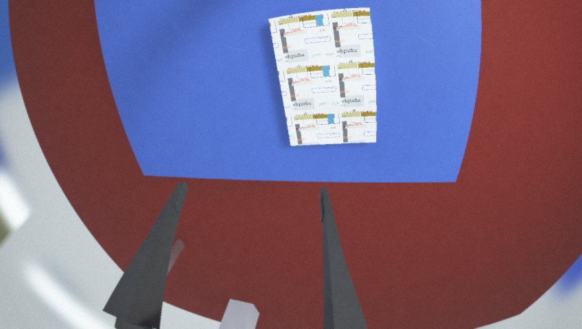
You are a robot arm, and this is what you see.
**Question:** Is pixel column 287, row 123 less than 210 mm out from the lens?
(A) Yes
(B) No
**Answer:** (B) No

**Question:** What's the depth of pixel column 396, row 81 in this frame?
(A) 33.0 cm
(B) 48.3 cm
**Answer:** (A) 33.0 cm

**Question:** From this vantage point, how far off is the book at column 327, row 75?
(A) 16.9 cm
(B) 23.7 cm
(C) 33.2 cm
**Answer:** (C) 33.2 cm

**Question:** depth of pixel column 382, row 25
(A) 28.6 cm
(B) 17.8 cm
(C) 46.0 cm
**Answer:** (A) 28.6 cm

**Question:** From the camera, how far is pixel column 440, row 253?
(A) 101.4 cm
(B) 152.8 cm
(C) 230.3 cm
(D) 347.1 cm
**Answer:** (B) 152.8 cm

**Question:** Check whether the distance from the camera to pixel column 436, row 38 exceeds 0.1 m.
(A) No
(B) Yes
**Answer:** (B) Yes

